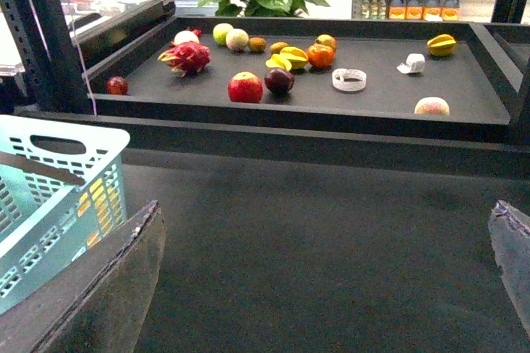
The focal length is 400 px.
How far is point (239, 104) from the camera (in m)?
0.94
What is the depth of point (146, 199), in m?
0.76
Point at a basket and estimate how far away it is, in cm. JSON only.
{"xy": [47, 221], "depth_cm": 46.0}
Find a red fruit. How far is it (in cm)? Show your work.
Pixel: (187, 57)
Edge pixels: (166, 64), (209, 52)
Span in the image = sqrt((209 - 166)^2 + (64 - 52)^2) = 45 px
True span: about 14.2 cm
Depth = focal length * true span / span in the image = 400 * 14.2 / 45 = 126.2 cm
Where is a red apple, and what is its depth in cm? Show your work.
Pixel: (244, 86)
Edge pixels: (228, 87), (262, 87)
Span in the image = 262 - 228 = 34 px
True span: about 9.1 cm
Depth = focal length * true span / span in the image = 400 * 9.1 / 34 = 107.1 cm
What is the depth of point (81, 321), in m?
0.07
